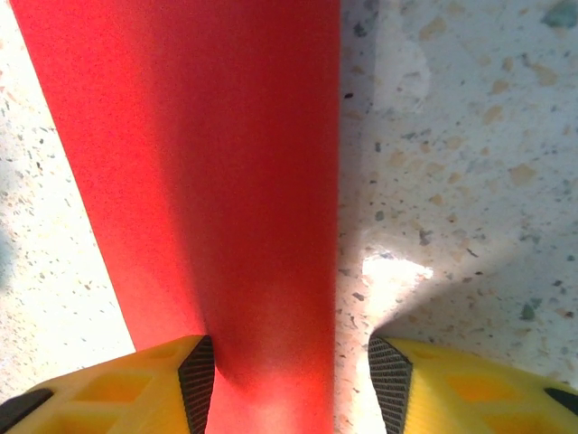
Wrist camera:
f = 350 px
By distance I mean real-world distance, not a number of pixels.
How far is point (127, 158) located from point (351, 152)? Answer: 2.4 in
Determine the distance from point (304, 420) to point (77, 221). Answer: 3.9 in
From the camera's point of view, which is nearer: point (127, 158) or point (351, 152)? Answer: Point (351, 152)
